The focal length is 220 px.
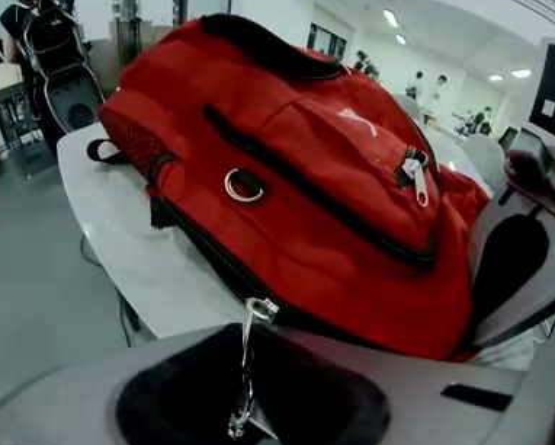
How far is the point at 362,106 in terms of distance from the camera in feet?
0.785

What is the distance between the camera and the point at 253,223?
0.141m

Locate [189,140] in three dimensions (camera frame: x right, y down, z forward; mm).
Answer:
(-65, -62, 149)

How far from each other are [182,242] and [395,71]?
626.3 centimetres

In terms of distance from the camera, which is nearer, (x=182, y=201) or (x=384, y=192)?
(x=182, y=201)

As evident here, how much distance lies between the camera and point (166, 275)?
12.4 cm

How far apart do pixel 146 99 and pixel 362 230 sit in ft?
0.685

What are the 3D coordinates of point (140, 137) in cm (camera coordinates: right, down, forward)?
(-10.7, -6.9, 14.6)

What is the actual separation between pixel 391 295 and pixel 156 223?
17.1cm

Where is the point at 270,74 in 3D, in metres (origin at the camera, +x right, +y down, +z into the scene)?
(-0.002, -0.119, 0.157)

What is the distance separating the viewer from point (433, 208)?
16.9cm

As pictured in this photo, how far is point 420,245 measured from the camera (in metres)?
0.148

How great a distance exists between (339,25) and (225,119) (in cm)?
629.6

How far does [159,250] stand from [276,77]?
16.2 cm

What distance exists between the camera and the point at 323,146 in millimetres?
149

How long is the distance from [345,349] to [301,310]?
0.050 m

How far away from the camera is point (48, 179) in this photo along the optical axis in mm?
1126

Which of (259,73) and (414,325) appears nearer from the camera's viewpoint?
(414,325)

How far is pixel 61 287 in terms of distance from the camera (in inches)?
27.76

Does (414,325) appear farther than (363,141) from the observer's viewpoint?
No

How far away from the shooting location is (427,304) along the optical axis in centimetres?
12.5
